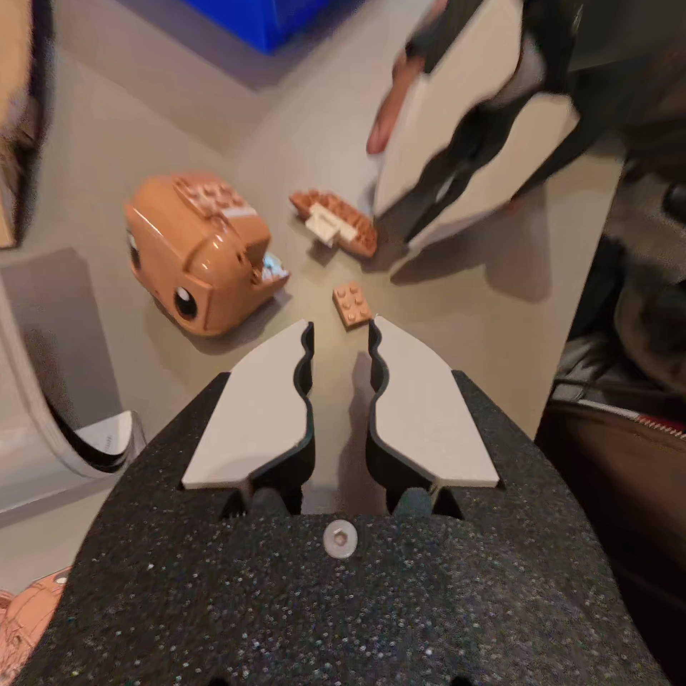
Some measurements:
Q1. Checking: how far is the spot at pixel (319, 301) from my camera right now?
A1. About 18.1 cm.

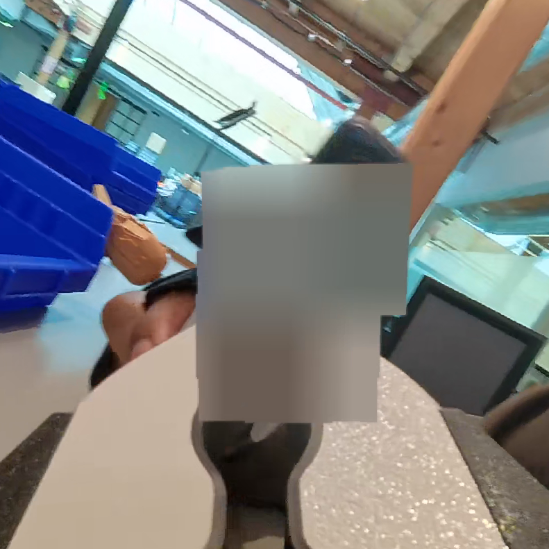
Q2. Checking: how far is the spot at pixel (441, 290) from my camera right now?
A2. About 106.0 cm.

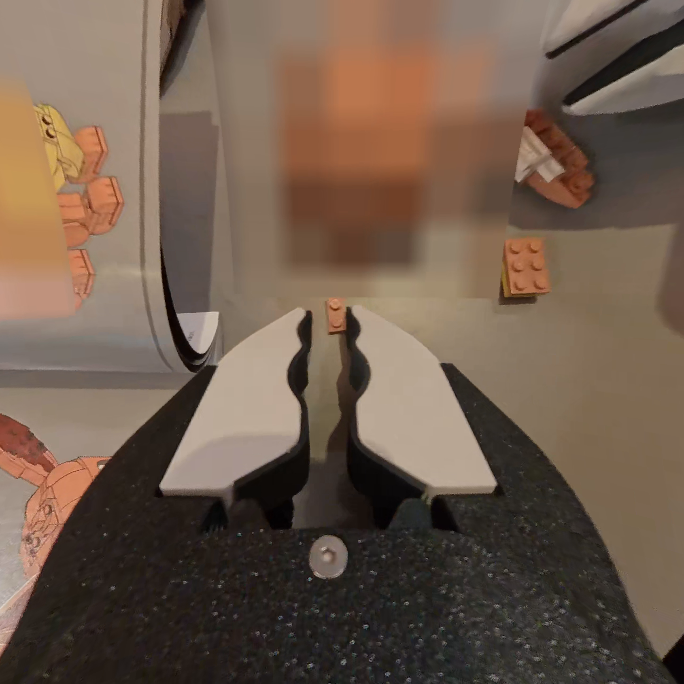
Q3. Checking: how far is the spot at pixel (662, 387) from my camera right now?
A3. About 14.1 cm.

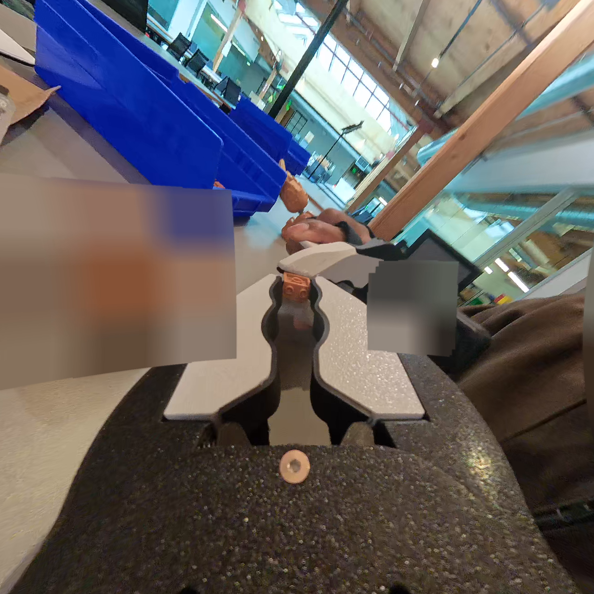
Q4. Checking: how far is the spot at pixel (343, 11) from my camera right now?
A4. About 463.0 cm.

